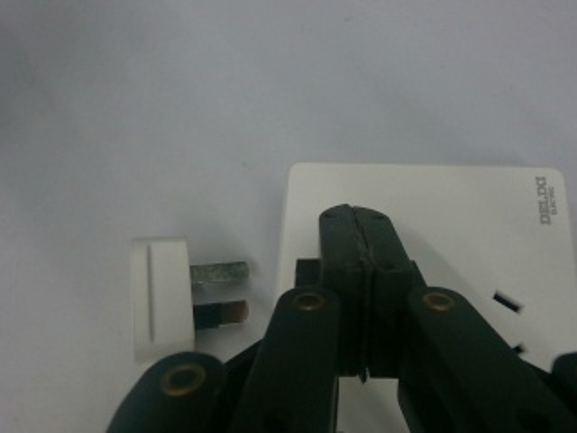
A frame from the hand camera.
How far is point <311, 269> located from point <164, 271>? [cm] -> 4.9
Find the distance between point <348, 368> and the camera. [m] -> 0.075
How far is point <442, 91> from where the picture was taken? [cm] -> 15.1
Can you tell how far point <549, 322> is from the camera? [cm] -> 10.0
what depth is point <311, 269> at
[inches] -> 3.4
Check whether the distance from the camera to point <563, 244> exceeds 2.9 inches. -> Yep.
